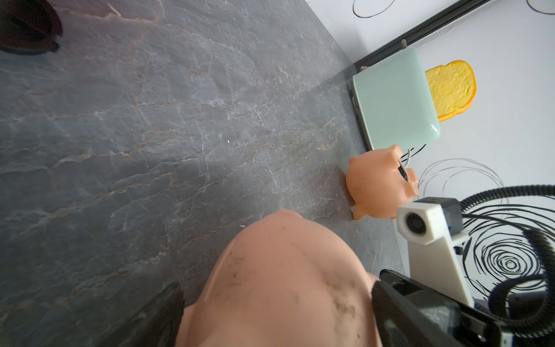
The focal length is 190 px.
How much further along its pointing direction must the tool tip go to reach the level of the peach-tan piggy bank?
A: 0.212 m
B: 0.097 m
Answer: A
Tell me whether the peach-tan piggy bank is left or right of the end effector.
A: right
B: left
Answer: A
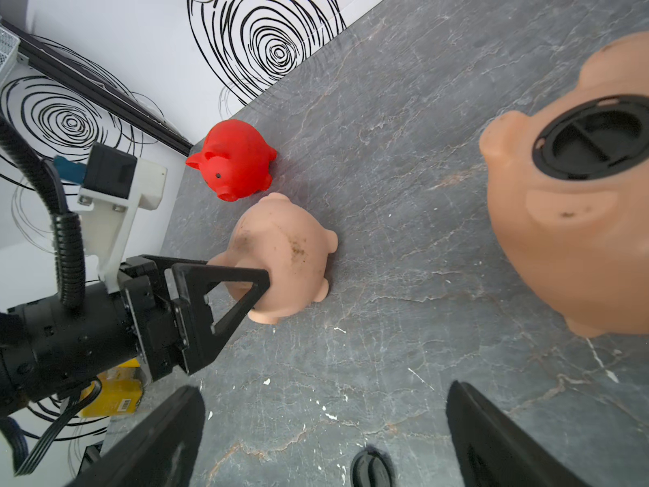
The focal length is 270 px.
How much further along its pointing direction must the tool tip go to reach the level of the peach-tan pig at (609, 220)?
A: 0.015 m
B: 0.065 m
C: 0.031 m
D: 0.007 m
Answer: C
Tell me whether the peach-tan pig at (609, 220) is left or right of the end effector.
A: left
B: right
Answer: B
